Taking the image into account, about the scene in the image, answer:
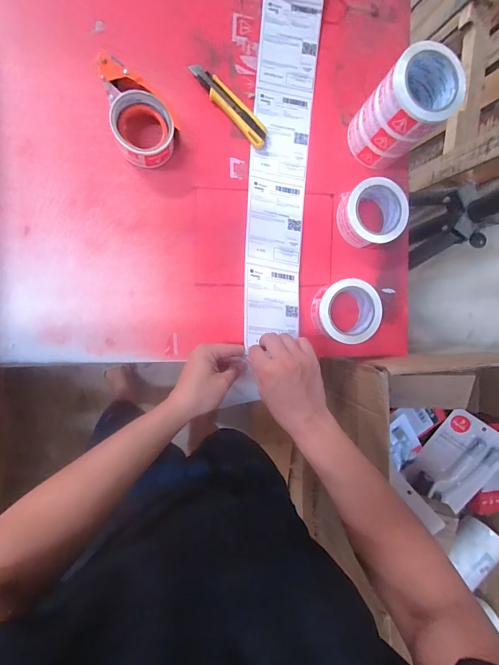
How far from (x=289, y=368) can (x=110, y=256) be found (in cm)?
34.0

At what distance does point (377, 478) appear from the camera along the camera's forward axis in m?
0.387

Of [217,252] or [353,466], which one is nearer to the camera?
[353,466]

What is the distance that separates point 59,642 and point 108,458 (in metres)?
0.175

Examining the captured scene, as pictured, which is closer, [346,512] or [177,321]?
[346,512]

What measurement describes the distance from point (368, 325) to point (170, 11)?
601mm

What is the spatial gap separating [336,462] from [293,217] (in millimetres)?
395

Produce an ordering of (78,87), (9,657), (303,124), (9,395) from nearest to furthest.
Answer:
(9,657)
(78,87)
(303,124)
(9,395)

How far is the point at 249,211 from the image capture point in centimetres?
53.3

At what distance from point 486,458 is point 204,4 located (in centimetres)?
111.3

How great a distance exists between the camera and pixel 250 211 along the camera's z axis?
53.4 centimetres

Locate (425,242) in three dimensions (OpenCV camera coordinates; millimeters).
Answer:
(367, -187, 671)

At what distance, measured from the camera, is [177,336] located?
541 millimetres

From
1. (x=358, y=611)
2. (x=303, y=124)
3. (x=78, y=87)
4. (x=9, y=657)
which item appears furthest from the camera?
(x=303, y=124)

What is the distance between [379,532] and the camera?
364 millimetres

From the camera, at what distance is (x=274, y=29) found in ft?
1.791

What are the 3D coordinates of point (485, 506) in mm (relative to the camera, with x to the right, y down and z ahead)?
(600, 443, 819)

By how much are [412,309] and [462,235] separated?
2.154ft

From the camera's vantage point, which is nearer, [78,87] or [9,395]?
[78,87]

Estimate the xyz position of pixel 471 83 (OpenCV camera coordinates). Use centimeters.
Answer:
(62.4, -70.2, 90.8)

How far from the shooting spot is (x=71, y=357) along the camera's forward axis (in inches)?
20.15

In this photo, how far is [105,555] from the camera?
1.041 feet

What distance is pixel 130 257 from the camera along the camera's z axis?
52.3 centimetres
